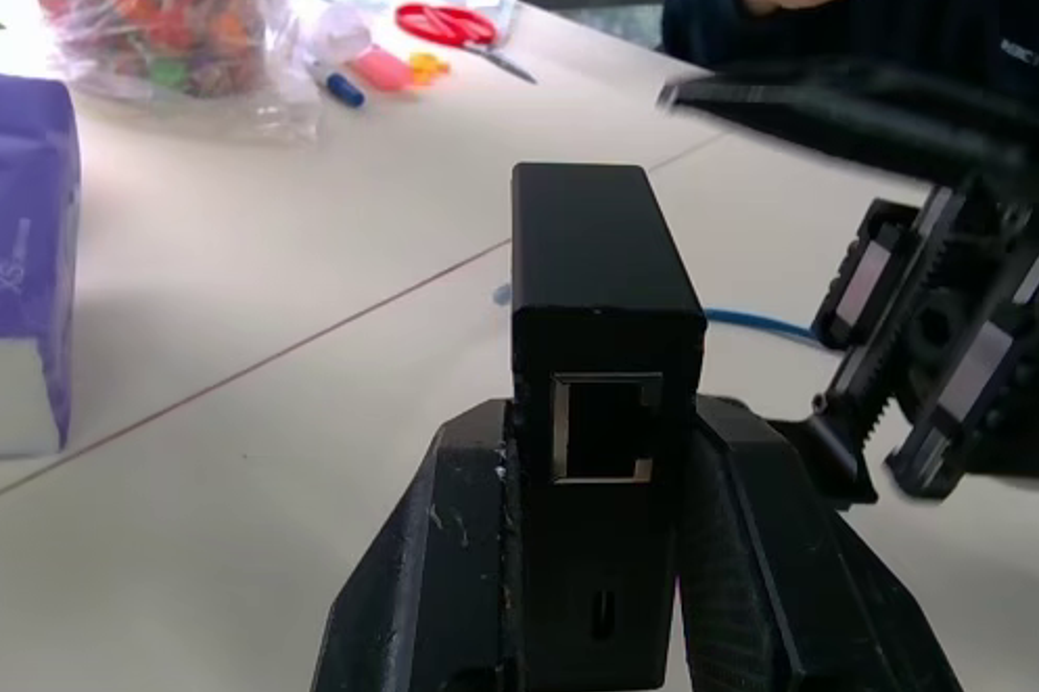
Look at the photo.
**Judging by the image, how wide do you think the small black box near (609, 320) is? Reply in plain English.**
About 1.8 centimeters, judging by the image.

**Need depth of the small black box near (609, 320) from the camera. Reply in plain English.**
8.3 centimeters or so.

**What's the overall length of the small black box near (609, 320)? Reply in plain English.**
Looks like 7.1 centimeters.

